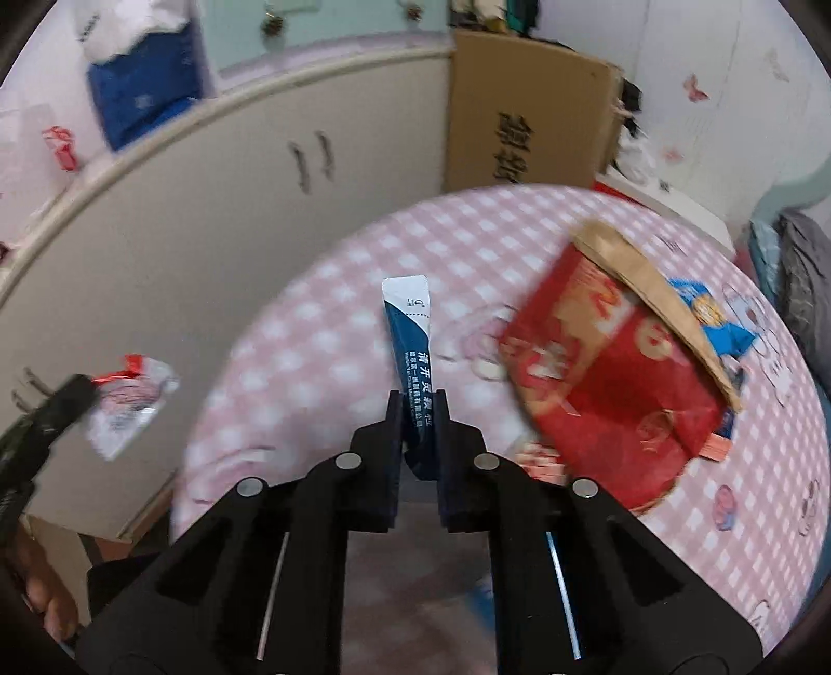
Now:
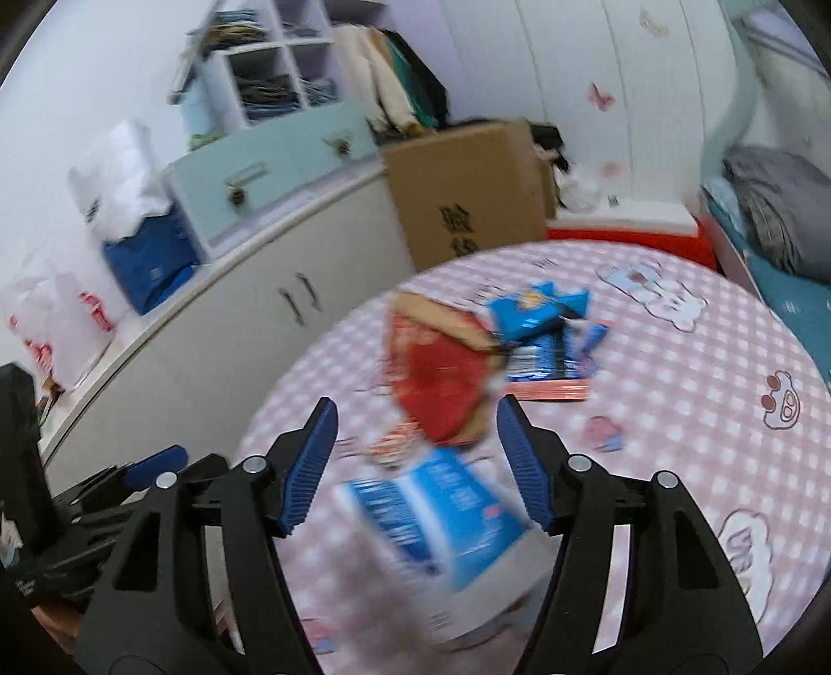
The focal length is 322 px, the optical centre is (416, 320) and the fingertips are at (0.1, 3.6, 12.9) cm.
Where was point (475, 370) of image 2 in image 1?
[707, 426]
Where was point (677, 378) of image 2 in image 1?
[772, 458]
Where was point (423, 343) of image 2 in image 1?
[647, 354]
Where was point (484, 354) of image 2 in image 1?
[723, 406]
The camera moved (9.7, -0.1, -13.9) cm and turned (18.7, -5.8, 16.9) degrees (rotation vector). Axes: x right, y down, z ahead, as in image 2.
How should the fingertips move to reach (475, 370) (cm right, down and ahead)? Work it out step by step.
Match in image 1: (707, 426)
Lens distortion: too large to triangulate
Depth ≈ 19.7 cm
Right of the camera = (x - centre x) × depth / focal length = (475 - 416) × 19.7 / 322 = 3.6 cm
Down from the camera = (y - centre y) × depth / focal length = (370 - 320) × 19.7 / 322 = 3.1 cm
Offset = (right, down, depth) - fingertips = (3.6, 3.1, 19.7) - (0.1, 3.6, 12.9) = (3.5, -0.5, 6.8) cm
If I closed now, would that point be between the fingertips? no
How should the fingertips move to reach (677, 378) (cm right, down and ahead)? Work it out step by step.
Match in image 1: (772, 458)
Lens distortion: too large to triangulate
Depth ≈ 18.9 cm
Right of the camera ≈ 20.6 cm
Down from the camera ≈ 4.6 cm
Offset = (right, down, depth) - fingertips = (20.6, 4.6, 18.9) - (0.1, 3.6, 12.9) = (20.5, 1.0, 6.0) cm
If I closed now, would that point be between the fingertips? no
